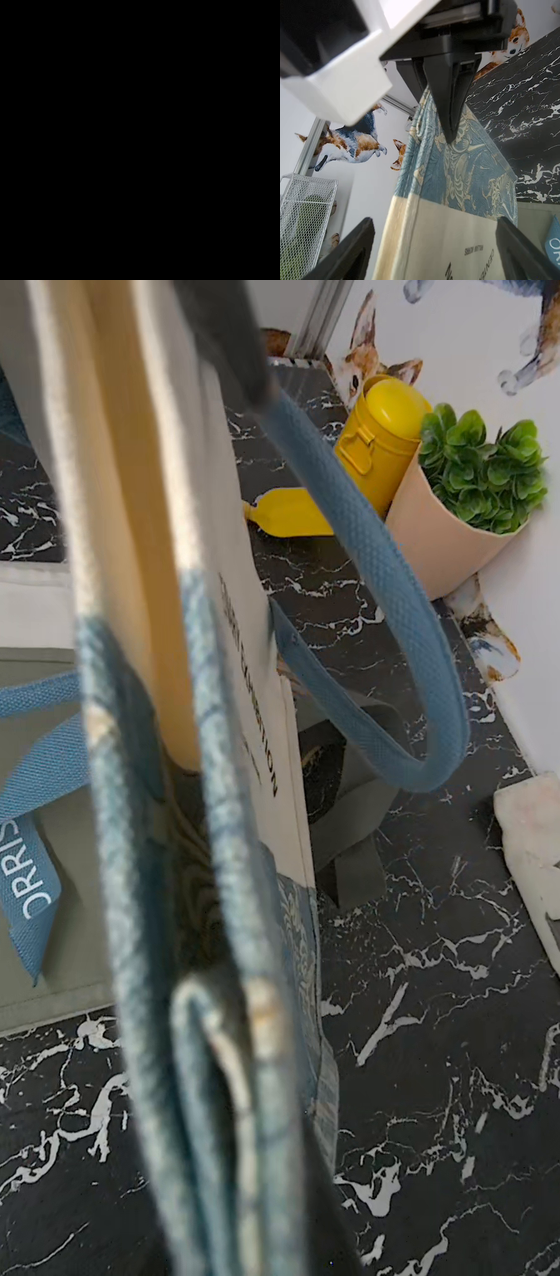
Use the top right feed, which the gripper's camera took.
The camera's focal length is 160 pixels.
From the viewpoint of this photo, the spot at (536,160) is 37.2cm away.
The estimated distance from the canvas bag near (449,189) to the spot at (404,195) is 4.7cm.
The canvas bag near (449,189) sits 12.9cm from the camera.
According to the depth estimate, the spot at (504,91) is 50.4cm from the camera.
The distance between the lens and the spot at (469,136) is 16.6cm.
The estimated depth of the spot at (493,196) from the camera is 19.8cm.
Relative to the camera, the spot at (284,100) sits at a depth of 57.7cm.
